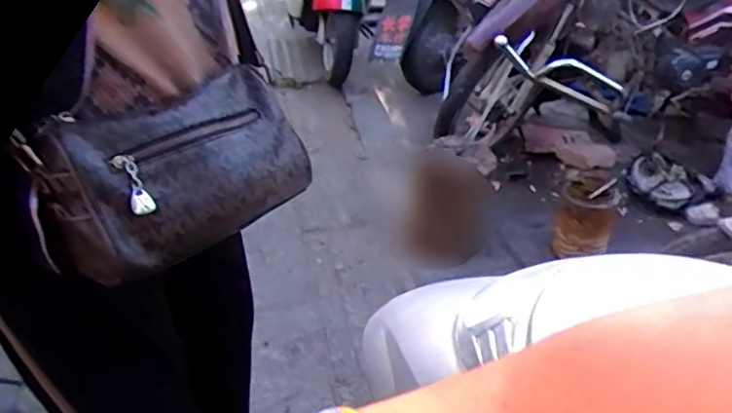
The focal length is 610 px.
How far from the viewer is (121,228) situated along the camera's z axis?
0.508m

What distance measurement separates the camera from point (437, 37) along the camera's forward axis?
2.573 m

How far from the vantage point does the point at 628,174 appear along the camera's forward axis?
217.8cm

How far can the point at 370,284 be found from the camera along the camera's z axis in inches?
67.60

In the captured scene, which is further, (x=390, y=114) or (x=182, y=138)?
(x=390, y=114)

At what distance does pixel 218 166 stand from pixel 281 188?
0.075 m

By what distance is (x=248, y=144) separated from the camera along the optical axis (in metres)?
0.569

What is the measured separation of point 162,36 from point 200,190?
0.139m

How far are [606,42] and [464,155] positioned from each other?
2.527ft

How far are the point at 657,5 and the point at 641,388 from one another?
224.6cm

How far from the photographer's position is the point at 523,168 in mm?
2259

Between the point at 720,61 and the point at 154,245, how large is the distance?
2.288m

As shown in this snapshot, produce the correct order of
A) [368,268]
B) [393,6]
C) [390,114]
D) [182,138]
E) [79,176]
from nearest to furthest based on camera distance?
1. [79,176]
2. [182,138]
3. [368,268]
4. [393,6]
5. [390,114]

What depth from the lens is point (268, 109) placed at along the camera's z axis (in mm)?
598

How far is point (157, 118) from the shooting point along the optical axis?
53.1 centimetres

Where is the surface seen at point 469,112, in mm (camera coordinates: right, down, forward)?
(362, -328, 2128)

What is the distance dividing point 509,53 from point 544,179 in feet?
1.822

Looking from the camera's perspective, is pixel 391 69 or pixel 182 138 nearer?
pixel 182 138

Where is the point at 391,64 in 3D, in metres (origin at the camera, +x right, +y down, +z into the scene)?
(0.113, -0.621, 2.673)

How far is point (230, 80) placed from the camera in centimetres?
58.7

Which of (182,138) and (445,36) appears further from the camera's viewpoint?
(445,36)

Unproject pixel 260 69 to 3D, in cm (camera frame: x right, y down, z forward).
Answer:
(-10.4, -13.5, 60.1)

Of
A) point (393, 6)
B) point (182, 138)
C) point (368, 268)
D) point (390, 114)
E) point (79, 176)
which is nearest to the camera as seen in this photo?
point (79, 176)
